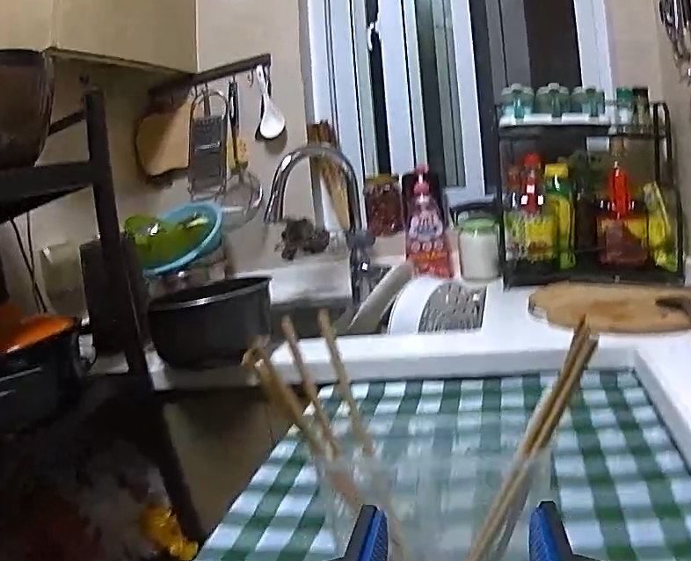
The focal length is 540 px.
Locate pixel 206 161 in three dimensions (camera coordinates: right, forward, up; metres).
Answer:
(-0.391, 1.445, 0.336)

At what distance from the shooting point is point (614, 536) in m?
0.378

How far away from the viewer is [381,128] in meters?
1.436

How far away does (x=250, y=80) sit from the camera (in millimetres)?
1380

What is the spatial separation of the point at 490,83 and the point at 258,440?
1.026 m

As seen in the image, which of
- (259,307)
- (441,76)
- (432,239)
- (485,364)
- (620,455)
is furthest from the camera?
(441,76)

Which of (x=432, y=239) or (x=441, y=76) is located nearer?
(x=432, y=239)

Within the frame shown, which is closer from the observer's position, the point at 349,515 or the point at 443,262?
the point at 349,515

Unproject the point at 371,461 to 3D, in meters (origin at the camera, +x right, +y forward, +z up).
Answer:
(0.014, 0.301, -0.104)

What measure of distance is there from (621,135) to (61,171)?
1091 mm

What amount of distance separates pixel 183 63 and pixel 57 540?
1173 millimetres

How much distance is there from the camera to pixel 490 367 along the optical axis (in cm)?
76.0

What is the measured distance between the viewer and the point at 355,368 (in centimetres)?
82.0

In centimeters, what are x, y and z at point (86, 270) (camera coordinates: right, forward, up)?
(-55.9, 107.2, 4.5)

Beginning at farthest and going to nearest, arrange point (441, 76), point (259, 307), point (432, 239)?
point (441, 76)
point (432, 239)
point (259, 307)

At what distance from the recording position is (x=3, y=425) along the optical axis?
6.37 inches

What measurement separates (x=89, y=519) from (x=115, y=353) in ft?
1.150

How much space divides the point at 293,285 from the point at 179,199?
0.427 meters

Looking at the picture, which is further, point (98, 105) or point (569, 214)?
point (569, 214)

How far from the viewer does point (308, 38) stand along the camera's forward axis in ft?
4.509

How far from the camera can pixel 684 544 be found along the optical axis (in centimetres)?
34.2

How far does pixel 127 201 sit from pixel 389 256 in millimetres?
760

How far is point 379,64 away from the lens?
55.22 inches
